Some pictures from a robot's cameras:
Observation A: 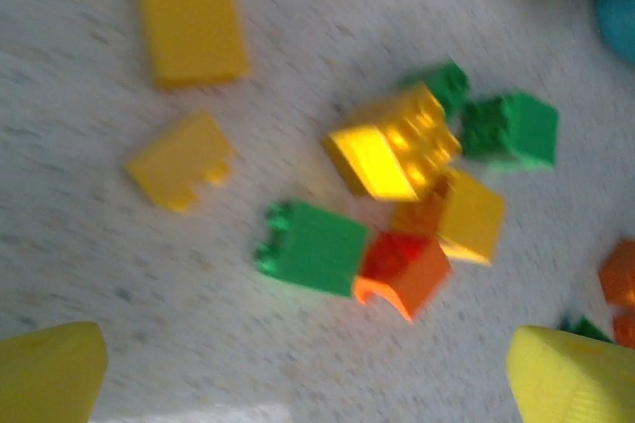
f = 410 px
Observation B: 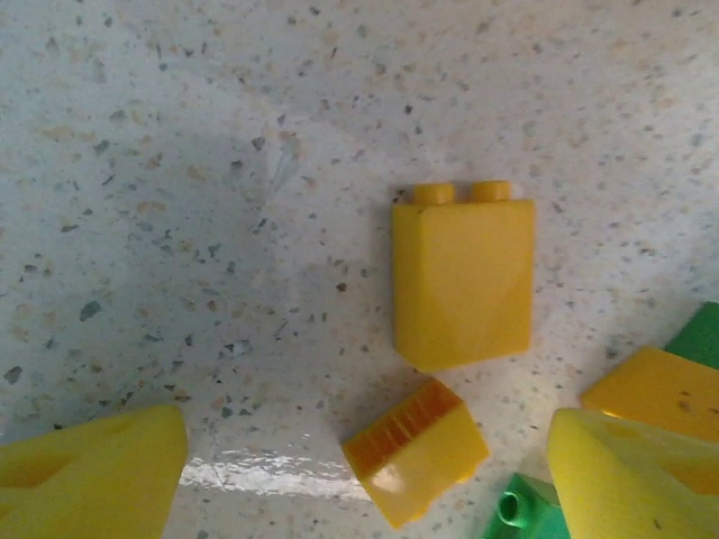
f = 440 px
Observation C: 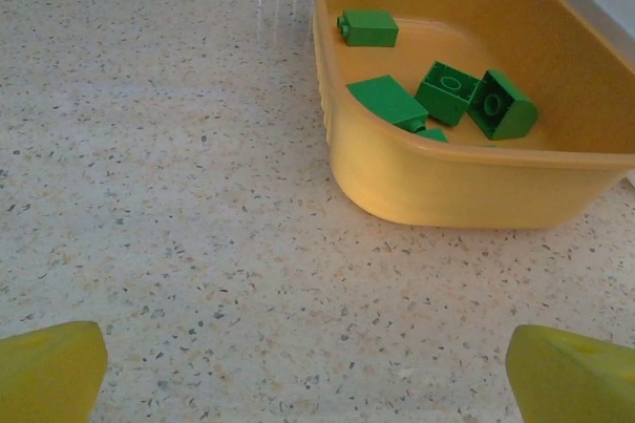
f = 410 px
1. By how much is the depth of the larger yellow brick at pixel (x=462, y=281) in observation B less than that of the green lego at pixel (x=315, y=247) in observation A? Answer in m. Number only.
0.059
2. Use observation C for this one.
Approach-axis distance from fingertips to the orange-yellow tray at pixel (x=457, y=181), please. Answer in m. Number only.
0.088
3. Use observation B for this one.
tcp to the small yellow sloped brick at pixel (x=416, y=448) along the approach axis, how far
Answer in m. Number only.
0.006
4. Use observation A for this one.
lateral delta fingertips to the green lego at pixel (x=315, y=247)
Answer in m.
right 0.004
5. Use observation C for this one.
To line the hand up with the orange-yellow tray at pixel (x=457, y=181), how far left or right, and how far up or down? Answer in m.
right 0.063 / up 0.001
